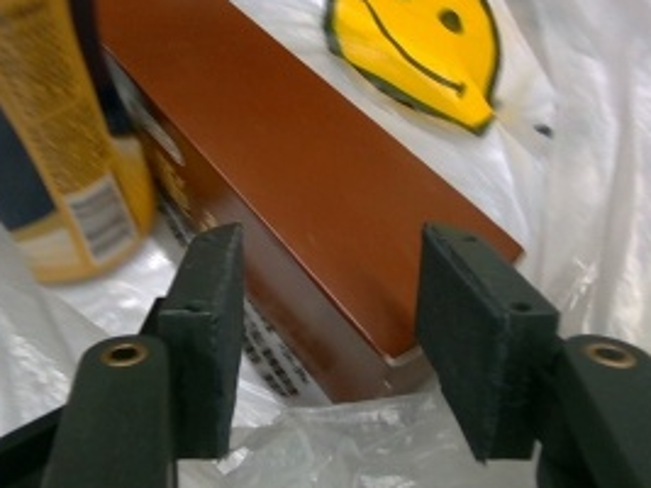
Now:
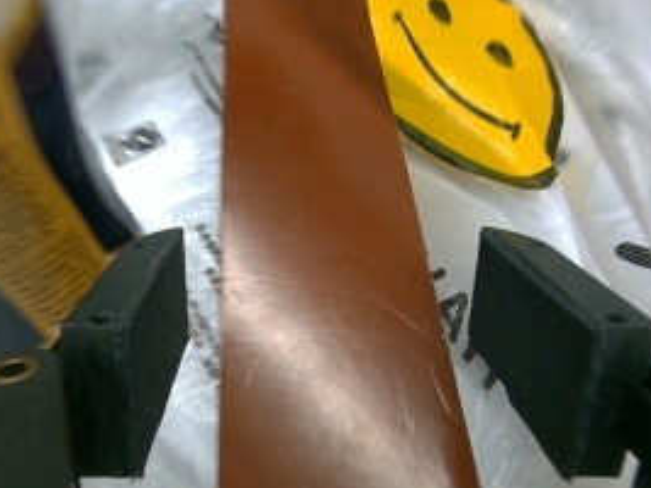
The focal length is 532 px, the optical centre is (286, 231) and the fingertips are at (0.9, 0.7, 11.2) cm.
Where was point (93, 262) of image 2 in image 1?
[102, 139]
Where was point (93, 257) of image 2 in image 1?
[102, 134]
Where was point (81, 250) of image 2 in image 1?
[93, 123]
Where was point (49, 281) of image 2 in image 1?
[65, 146]
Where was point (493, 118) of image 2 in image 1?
[443, 79]
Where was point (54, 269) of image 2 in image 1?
[71, 135]
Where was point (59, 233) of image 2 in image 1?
[78, 99]
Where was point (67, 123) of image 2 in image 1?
out of view
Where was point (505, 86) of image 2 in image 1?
[454, 51]
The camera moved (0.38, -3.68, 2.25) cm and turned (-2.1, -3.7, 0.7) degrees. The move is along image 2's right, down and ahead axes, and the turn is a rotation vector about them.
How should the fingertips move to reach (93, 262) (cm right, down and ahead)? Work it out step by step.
In image 1: (102, 139)
Lens distortion: small
With the camera's turn undone = (102, 139) rotated by (2.1, 3.7, -0.7) degrees = (137, 123)
Disparity in y = 123 - 262 = -139 px
Pixels from centre = 123 - 231 = -108 px
Depth = (focal length · move down - pixels from centre · move ahead) / disparity = (532 · (-3.68) - (-108) · 2.25) / (-139) = (-1957.76 - (-243)) / (-139) = -1714.76 / (-139) = 12.3 cm
Right of the camera = (x - centre x) · depth / focal length = (93 - 286) · 12.3 / 532 = -4.5 cm
Down from the camera = (y - centre y) · depth / focal length = (262 - 231) · 12.3 / 532 = 0.7 cm
Offset = (right, down, depth) - fingertips = (-4.5, 0.7, 12.3) - (0.9, 0.7, 11.2) = (-5.4, 0.0, 1.1) cm
Would the fingertips close on that exact spot? no
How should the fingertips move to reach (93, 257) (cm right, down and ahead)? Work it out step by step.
In image 1: (102, 134)
Lens distortion: small
With the camera's turn undone = (102, 134) rotated by (2.1, 3.7, -0.7) degrees = (137, 118)
Disparity in y = 118 - 257 = -139 px
Pixels from centre = 118 - 231 = -113 px
Depth = (focal length · move down - pixels from centre · move ahead) / disparity = (532 · (-3.68) - (-113) · 2.25) / (-139) = (-1957.76 - (-254.25)) / (-139) = -1703.51 / (-139) = 12.3 cm
Right of the camera = (x - centre x) · depth / focal length = (93 - 286) · 12.3 / 532 = -4.5 cm
Down from the camera = (y - centre y) · depth / focal length = (257 - 231) · 12.3 / 532 = 0.6 cm
Offset = (right, down, depth) - fingertips = (-4.5, 0.6, 12.3) - (0.9, 0.7, 11.2) = (-5.4, -0.1, 1.1) cm
Would the fingertips close on that exact spot? no
